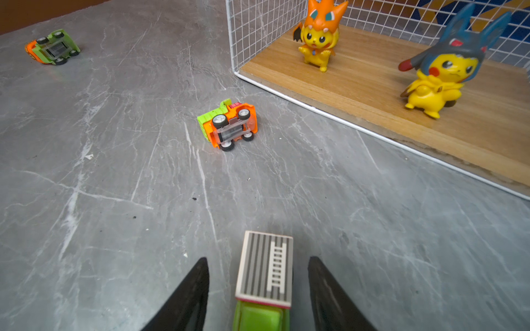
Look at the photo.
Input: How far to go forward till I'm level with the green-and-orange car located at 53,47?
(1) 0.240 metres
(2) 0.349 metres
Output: 1
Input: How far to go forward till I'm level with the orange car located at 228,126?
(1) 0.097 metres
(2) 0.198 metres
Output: 1
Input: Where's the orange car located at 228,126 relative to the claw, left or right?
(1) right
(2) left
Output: 2
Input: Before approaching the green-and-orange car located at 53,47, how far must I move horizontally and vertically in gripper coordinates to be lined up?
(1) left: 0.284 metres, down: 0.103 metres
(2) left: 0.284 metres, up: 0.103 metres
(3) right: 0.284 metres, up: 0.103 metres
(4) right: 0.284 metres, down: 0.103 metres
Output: 2
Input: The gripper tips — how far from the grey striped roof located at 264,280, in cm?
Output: 1.1 centimetres.
